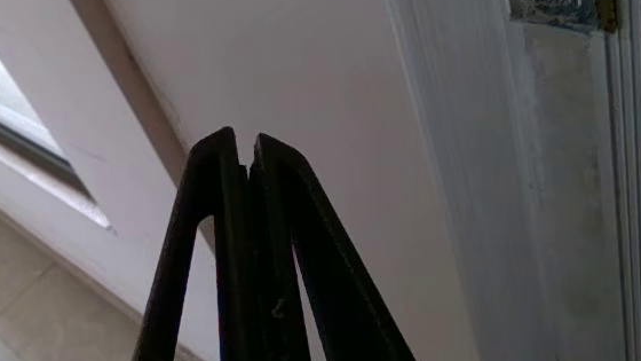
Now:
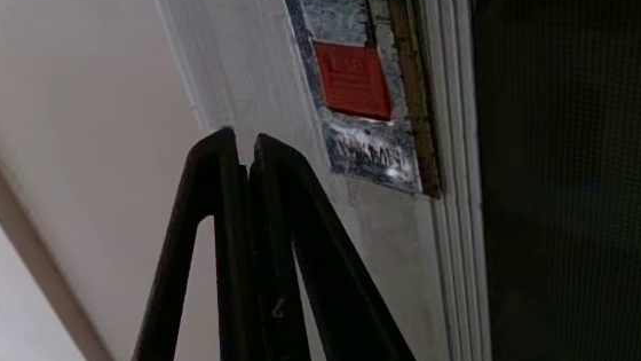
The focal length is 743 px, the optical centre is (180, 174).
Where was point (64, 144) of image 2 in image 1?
[223, 74]
